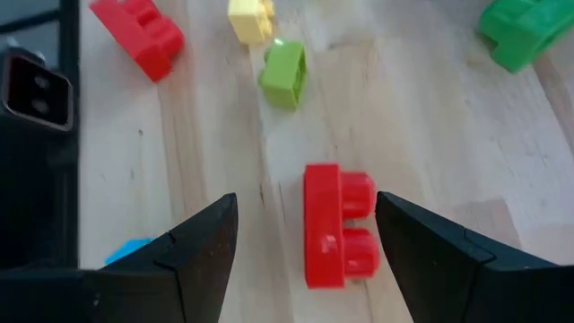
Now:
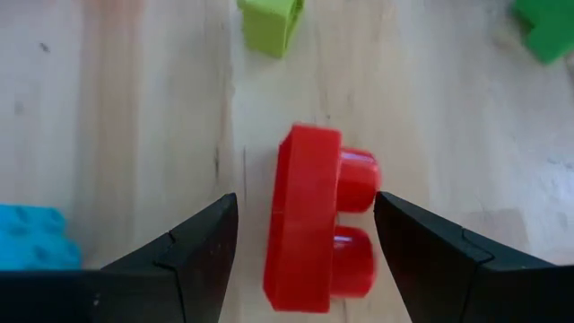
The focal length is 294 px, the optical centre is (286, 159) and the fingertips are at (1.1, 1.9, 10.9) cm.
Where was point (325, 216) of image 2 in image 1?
[335, 225]
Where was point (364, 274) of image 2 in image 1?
[369, 261]
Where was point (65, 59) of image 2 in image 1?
[153, 138]
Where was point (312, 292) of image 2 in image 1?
[331, 274]
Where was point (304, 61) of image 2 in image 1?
[313, 109]
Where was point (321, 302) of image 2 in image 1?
[338, 281]
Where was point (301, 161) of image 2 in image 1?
[314, 189]
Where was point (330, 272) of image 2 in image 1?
[342, 260]
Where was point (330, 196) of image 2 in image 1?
[337, 211]
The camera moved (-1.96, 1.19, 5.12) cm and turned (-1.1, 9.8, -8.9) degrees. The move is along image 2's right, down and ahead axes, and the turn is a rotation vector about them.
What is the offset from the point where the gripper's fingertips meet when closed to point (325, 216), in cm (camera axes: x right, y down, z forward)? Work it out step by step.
In image 1: (335, 225)
Lens distortion: small
Without the rotation = (335, 225) rotated by (1.1, -9.8, 8.9) degrees = (274, 221)
Shift in x = 274 - 325 = -51 px
Pixels from centre = 274 - 286 = -12 px
Depth = (focal length * move right - pixels from centre * move ahead) / shift = (294 * (-1.96) - (-12) * 5.12) / (-51) = (-576.24 - (-61.44)) / (-51) = -514.8 / (-51) = 10.1 cm
Right of the camera = (x - centre x) * depth / focal length = (325 - 286) * 10.1 / 294 = 1.3 cm
Down from the camera = (y - centre y) * depth / focal length = (216 - 159) * 10.1 / 294 = 2.0 cm
From the fingertips = (right, down, depth) - fingertips = (1.3, 2.0, 10.1) - (1.1, 1.9, 10.9) = (0.2, 0.1, -0.8) cm
If I closed now, would that point be between the fingertips? yes
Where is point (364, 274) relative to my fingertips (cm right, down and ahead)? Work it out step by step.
In image 1: (369, 261)
Lens distortion: small
Without the rotation = (369, 261) rotated by (1.1, -9.8, 8.9) degrees = (301, 259)
Shift in x = 301 - 364 = -63 px
Pixels from centre = 301 - 286 = 15 px
Depth = (focal length * move right - pixels from centre * move ahead) / shift = (294 * (-1.96) - 15 * 5.12) / (-63) = (-576.24 - 76.8) / (-63) = -653.04 / (-63) = 10.4 cm
Right of the camera = (x - centre x) * depth / focal length = (364 - 286) * 10.4 / 294 = 2.8 cm
Down from the camera = (y - centre y) * depth / focal length = (274 - 159) * 10.4 / 294 = 4.1 cm
From the fingertips = (right, down, depth) - fingertips = (2.8, 4.1, 10.4) - (1.1, 1.9, 10.9) = (1.7, 2.2, -0.5) cm
If I closed now, would that point be between the fingertips? no
